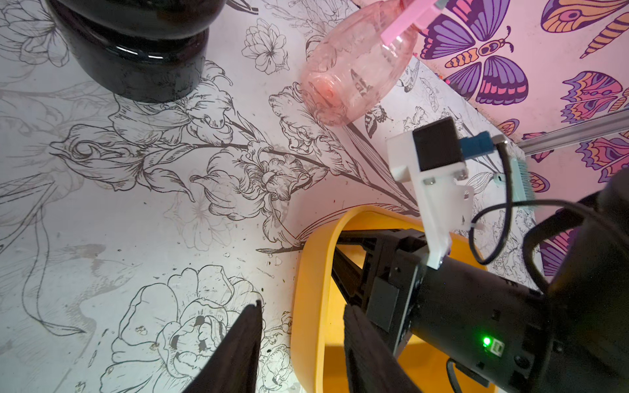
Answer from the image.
From the end effector fingertips to the pink spray bottle seen at 354,68 it is 7.8in.
From the fingertips, the distance to the black pot seen at 136,50 comes to 6.9in.
